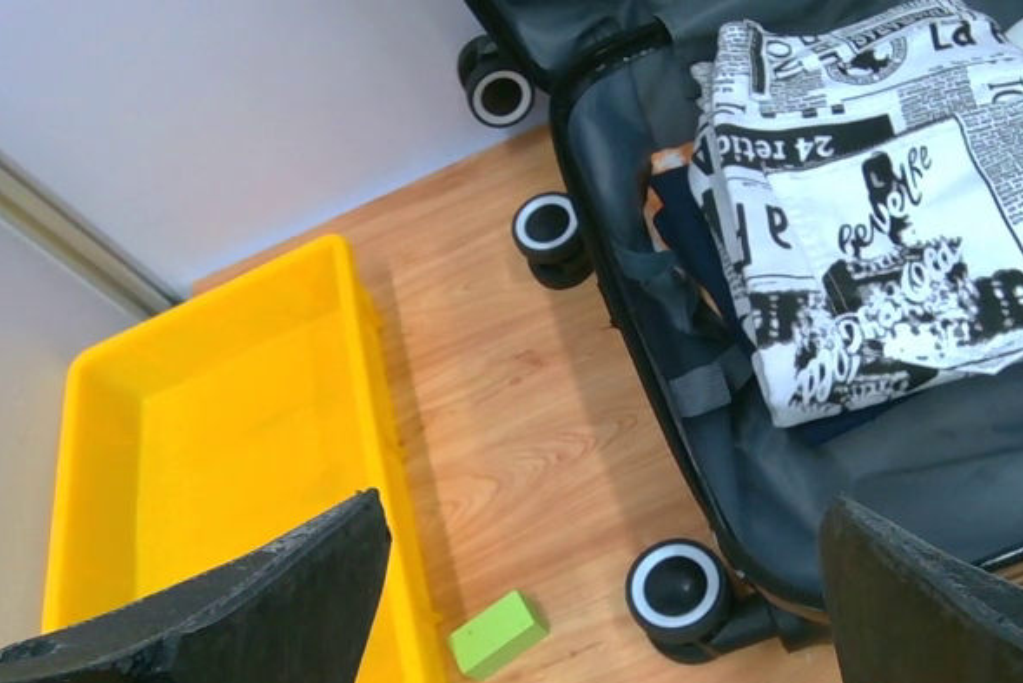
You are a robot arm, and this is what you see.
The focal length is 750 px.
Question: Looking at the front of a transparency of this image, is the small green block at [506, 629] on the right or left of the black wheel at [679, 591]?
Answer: Left

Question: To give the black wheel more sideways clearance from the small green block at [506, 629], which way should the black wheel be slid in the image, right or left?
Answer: Right

